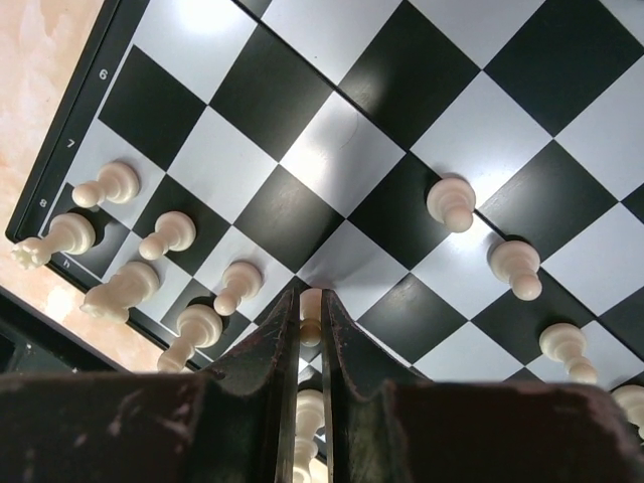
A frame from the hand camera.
* **estimated 3D distance, the white pawn seen at (311, 314) to the board seen at (332, 151) (m):** 0.061
* **distance camera to the board seen at (332, 151) (m):** 0.136
* **front-most of point (359, 152), point (38, 75):** point (359, 152)
* **direct distance point (544, 137)–point (211, 253) (m):** 0.126
